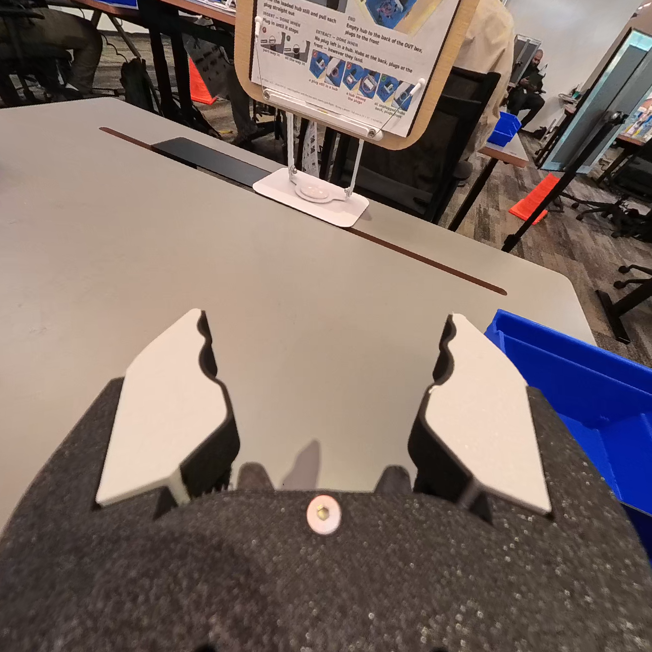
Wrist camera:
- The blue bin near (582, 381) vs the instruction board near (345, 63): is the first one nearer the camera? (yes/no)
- yes
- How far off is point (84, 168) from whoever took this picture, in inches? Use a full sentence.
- The z-distance from the camera to point (84, 168) is 19.1 in.
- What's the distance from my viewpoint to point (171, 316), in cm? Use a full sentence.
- The distance between the lens and point (171, 316) is 32.5 cm.
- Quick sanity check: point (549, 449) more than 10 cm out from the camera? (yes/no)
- no
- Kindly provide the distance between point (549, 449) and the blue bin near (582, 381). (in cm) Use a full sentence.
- A string stretched from point (549, 449) to the blue bin near (582, 381) would measure 34.5 cm.
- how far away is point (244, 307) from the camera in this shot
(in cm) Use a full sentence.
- Seen from the camera, point (244, 307) lies at a depth of 35.7 cm.
